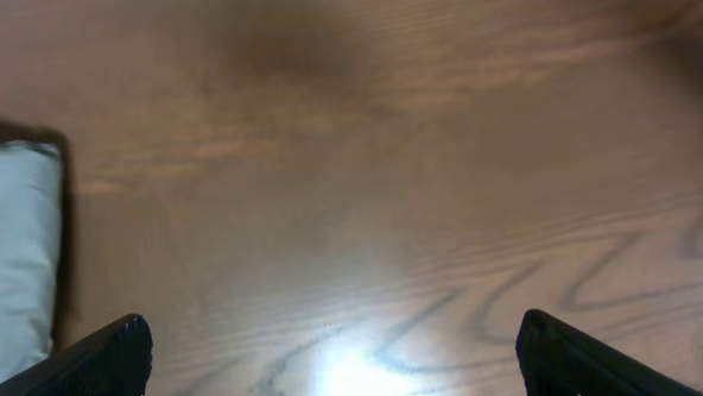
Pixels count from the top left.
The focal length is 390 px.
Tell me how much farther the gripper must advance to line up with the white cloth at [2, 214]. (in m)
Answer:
0.191 m forward.
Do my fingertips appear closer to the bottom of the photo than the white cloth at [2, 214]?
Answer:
Yes.
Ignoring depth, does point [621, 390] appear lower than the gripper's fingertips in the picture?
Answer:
Yes.
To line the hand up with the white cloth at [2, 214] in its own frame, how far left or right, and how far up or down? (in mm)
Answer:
To line the gripper up with the white cloth at [2, 214] in its own frame, it should move 254 mm to the left and 74 mm down.
